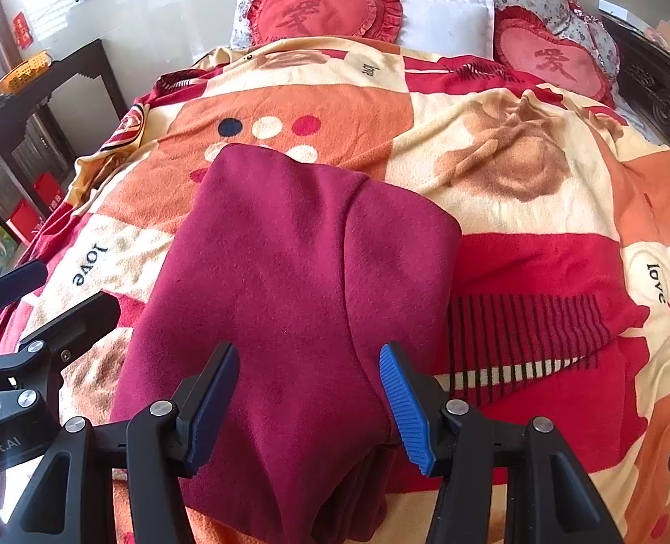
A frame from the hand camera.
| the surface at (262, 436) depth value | 13.0 centimeters. |
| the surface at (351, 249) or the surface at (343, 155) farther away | The surface at (343, 155). |
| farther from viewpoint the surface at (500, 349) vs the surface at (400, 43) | The surface at (400, 43). |
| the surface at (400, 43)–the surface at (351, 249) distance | 70.8 centimeters. |
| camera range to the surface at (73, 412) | 17.2 centimeters. |
